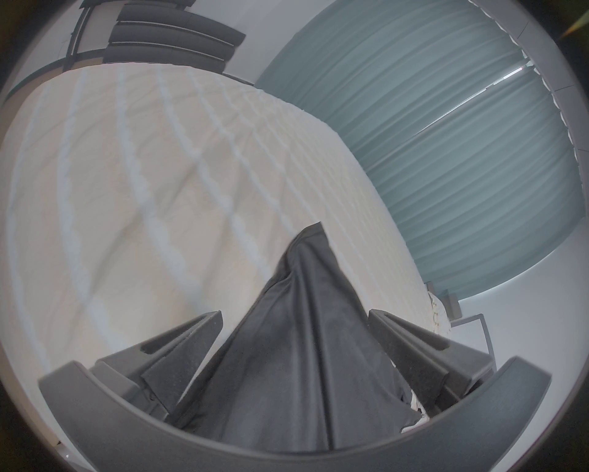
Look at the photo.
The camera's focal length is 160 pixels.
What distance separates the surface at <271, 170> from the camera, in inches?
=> 10.1 in or so.
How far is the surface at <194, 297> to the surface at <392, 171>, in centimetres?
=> About 151.2 cm, straight-line.
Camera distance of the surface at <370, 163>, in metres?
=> 1.230 m or so.
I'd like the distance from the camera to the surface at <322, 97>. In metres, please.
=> 1.198 m from the camera.
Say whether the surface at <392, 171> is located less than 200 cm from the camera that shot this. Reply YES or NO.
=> YES
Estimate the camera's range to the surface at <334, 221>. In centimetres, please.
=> Somewhere near 33.1 cm.
